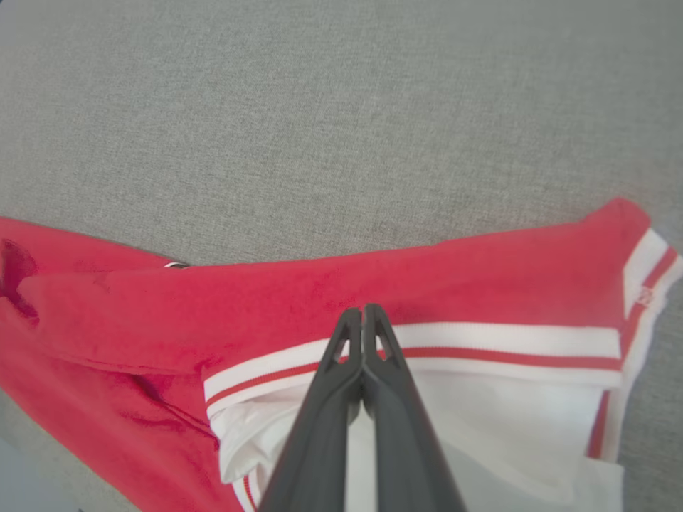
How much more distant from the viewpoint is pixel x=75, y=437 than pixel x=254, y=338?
5 centimetres
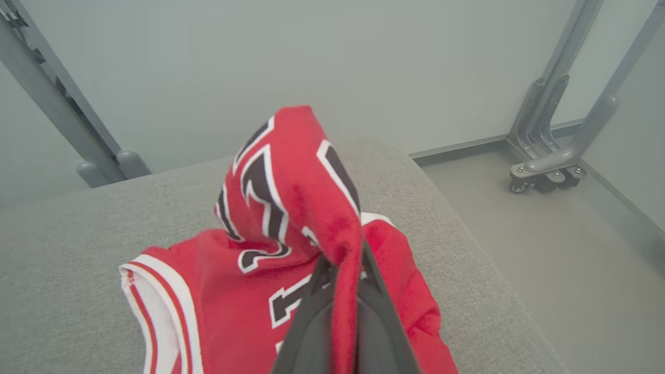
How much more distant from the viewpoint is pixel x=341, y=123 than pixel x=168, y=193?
34 centimetres
